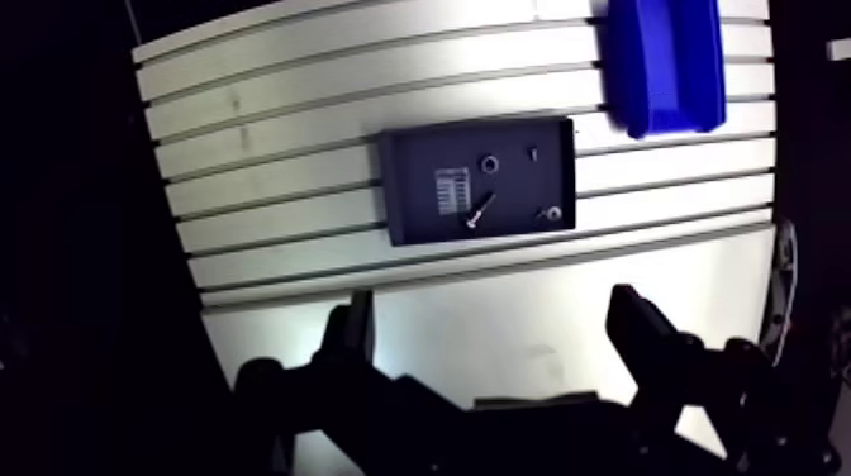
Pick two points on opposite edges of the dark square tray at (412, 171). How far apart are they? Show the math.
Physical size ~ 21.3 cm
Opposite edges: (382, 188), (574, 169)
Size in the image = sqrt((574 - 382)**2 + (188 - 169)**2) = 193 px
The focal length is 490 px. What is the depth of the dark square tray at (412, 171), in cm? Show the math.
Depth = focal length * physical size / size in the image = 490 * 21.3 / 193 = 54.1 cm
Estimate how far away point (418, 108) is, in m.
0.512
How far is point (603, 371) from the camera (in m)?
0.612
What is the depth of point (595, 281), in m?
0.569
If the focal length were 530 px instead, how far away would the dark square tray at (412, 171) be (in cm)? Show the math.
Depth = focal length * physical size / size in the image = 530 * 21.3 / 193 = 58.5 cm
